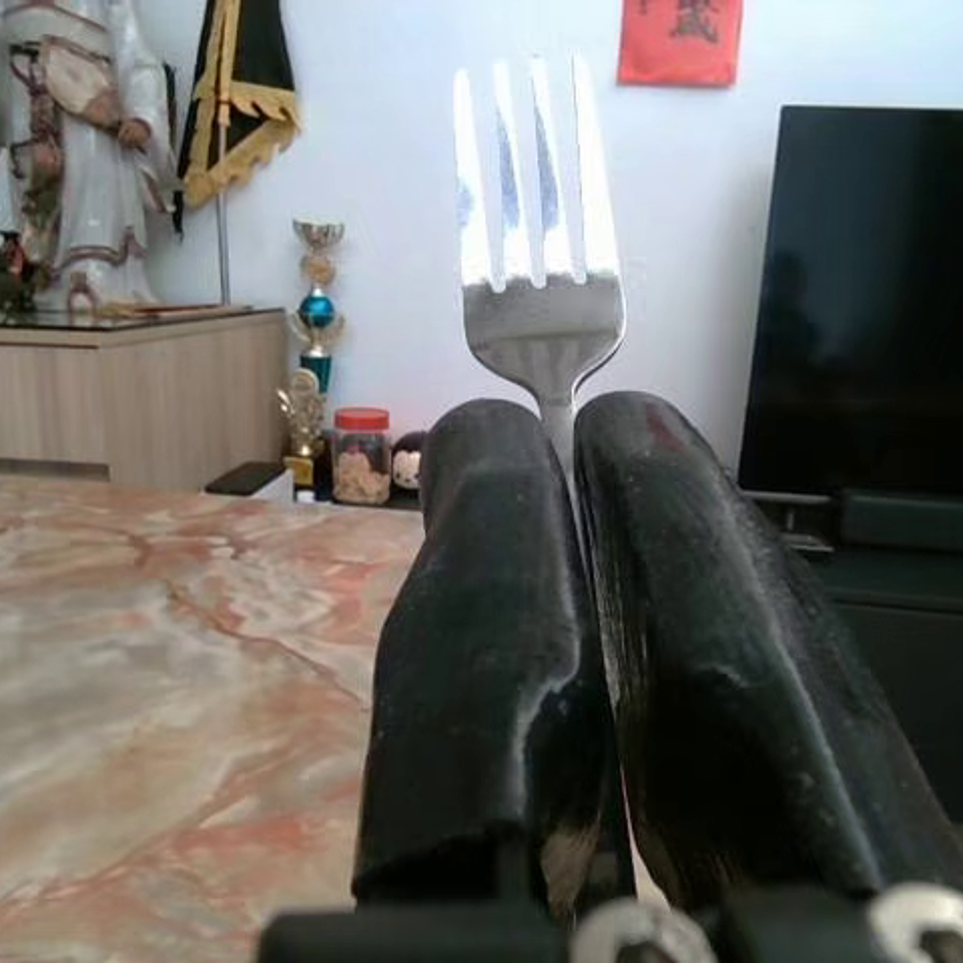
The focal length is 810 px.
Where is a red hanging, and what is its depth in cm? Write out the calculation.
Pixel: (675, 43)
Edge pixels: (620, 44), (739, 44)
Span in pixels = 739 - 620 = 119 px
Actual span ~ 19.3 cm
Depth = focal length * actual span / span in pixels = 810 * 19.3 / 119 = 131.4 cm
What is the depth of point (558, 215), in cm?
11.7
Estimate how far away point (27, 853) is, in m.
0.356
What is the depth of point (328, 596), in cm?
64.9
